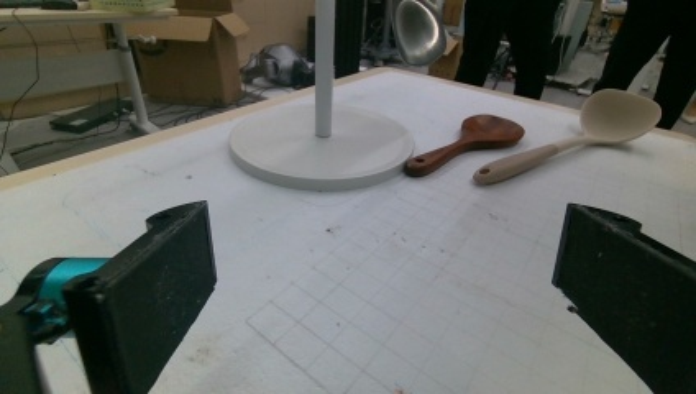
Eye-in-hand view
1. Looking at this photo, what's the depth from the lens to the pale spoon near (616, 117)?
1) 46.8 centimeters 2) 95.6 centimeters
1
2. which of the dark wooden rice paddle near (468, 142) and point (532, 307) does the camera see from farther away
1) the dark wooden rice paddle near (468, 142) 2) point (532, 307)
1
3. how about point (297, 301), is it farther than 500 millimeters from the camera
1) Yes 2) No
2
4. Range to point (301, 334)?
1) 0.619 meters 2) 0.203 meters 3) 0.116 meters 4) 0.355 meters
2
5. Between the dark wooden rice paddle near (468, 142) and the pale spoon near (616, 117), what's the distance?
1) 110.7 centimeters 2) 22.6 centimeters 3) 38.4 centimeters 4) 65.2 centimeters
2
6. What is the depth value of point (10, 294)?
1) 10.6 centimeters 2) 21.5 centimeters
2
